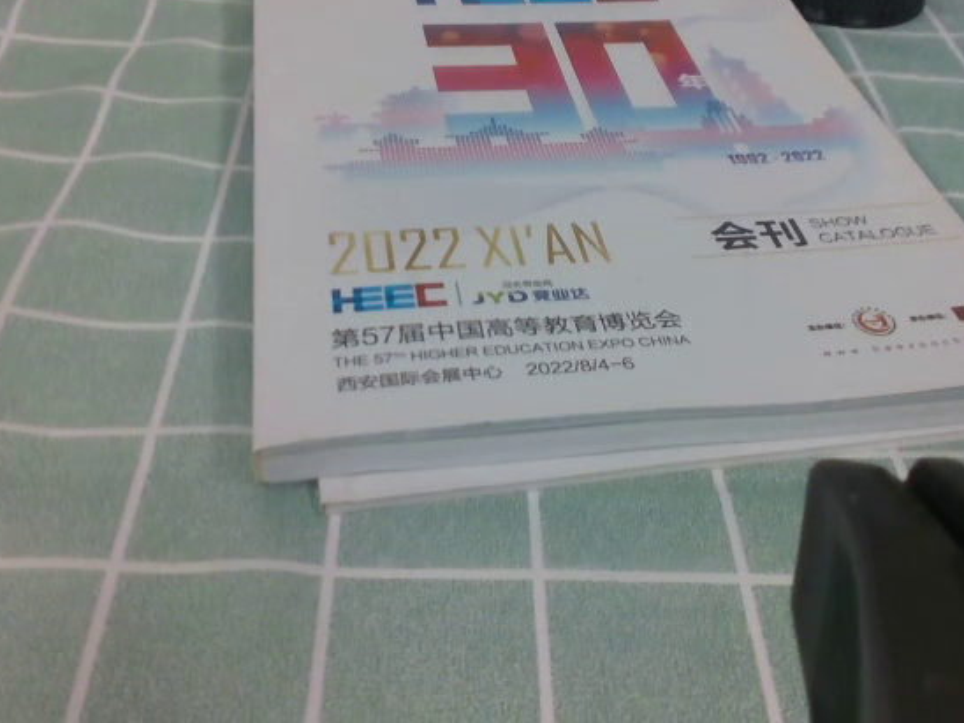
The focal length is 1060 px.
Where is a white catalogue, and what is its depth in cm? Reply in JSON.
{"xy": [600, 215], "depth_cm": 33.2}
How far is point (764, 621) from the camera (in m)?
0.25
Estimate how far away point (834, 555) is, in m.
0.11
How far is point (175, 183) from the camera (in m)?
0.36
